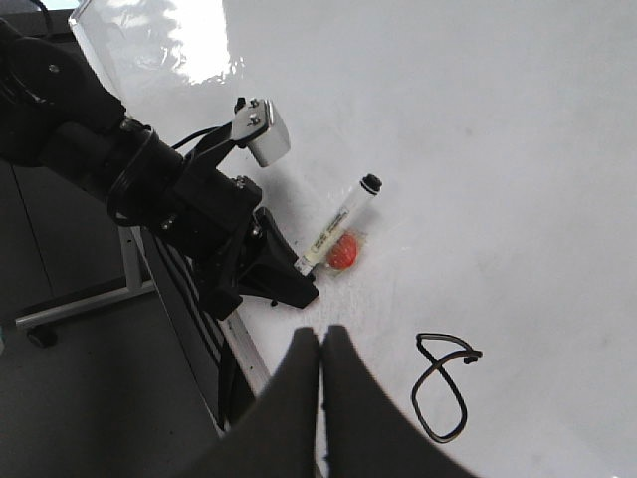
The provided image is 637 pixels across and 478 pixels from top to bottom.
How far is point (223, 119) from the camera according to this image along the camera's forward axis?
1.678 feet

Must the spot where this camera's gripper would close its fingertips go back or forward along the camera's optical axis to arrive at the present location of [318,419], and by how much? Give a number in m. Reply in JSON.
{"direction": "forward", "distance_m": 0.122}

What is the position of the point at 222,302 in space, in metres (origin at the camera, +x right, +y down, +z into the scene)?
(-0.061, 0.045, 0.297)

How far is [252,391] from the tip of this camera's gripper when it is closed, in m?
0.30

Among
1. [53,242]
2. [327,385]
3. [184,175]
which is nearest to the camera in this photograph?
[327,385]

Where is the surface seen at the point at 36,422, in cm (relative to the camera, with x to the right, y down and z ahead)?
(-70.6, 47.9, 121.3)

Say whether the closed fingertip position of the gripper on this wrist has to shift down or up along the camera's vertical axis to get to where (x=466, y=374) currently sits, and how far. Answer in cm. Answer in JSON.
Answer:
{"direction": "down", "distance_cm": 6.2}

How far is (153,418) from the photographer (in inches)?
47.70

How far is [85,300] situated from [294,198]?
43.59 inches

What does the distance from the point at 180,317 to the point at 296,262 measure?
435 mm

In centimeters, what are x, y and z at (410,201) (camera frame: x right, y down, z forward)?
(6.7, -2.0, 36.8)

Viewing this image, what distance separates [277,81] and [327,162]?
0.389 feet

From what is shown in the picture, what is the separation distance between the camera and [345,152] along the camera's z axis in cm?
41.5

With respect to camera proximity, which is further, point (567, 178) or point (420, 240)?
point (420, 240)

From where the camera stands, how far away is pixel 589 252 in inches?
11.58

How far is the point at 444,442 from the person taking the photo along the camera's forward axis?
31.0 centimetres

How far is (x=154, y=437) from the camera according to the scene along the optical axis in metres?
1.19

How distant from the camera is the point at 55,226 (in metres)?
1.40

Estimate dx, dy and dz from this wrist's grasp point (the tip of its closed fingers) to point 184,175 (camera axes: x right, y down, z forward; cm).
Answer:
(-8.6, -6.5, 18.6)

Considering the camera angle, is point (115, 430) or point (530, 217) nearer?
point (530, 217)

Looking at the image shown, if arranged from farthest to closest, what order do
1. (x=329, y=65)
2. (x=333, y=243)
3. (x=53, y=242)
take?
(x=53, y=242) > (x=329, y=65) > (x=333, y=243)

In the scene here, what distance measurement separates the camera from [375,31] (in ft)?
1.41

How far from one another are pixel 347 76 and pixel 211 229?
0.20 m

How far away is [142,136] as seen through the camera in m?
0.30

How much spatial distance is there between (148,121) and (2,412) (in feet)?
3.44

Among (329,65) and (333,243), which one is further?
(329,65)

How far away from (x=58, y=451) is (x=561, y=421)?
1259 mm
